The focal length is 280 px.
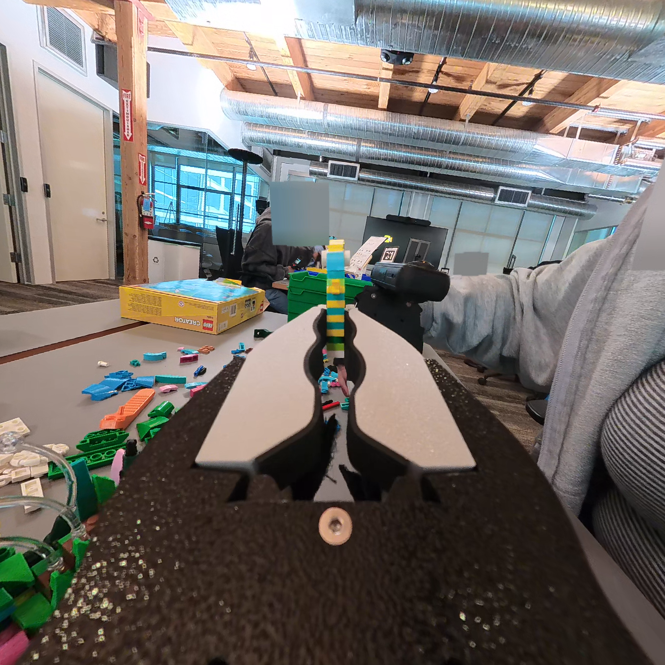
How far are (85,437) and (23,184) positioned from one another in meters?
4.644

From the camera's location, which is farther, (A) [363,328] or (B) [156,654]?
(A) [363,328]

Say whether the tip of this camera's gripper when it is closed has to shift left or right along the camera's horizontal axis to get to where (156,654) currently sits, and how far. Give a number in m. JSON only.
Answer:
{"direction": "left", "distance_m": 0.023}

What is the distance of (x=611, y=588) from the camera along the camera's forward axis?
17.4 centimetres

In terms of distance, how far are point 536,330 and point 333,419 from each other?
301 mm

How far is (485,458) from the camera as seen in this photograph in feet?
0.213

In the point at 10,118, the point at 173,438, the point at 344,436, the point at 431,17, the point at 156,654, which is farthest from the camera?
the point at 10,118

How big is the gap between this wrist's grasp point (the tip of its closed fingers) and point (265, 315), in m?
0.627

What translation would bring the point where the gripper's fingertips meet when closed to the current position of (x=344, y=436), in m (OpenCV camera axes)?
(0.011, 0.114, 0.138)

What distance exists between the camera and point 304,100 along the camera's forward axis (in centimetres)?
415.7

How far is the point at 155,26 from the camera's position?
3.650m

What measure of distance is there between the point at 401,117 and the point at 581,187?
3.268 meters

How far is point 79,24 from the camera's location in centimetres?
331.1

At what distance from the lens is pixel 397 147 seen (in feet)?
15.801

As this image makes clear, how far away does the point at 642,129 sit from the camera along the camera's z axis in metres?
3.761

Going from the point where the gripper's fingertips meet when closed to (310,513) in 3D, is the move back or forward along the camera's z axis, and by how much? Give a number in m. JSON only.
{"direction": "back", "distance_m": 0.093}

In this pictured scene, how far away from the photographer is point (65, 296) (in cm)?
307.4

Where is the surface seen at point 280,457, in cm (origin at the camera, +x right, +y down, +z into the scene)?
(-1.2, 2.9, 6.6)

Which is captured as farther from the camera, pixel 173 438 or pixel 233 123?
pixel 233 123

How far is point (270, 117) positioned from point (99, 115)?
2295 millimetres

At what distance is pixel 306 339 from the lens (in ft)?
0.340

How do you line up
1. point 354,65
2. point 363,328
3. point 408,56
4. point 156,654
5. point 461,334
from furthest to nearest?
1. point 354,65
2. point 408,56
3. point 461,334
4. point 363,328
5. point 156,654

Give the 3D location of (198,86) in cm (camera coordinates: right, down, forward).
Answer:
(-190.6, -349.0, 396.2)

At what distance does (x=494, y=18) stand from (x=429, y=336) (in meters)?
2.821

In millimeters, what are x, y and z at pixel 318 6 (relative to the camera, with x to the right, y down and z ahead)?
(-99, -2307, 1974)

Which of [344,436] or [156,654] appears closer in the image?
[156,654]

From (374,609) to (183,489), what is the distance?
0.137ft
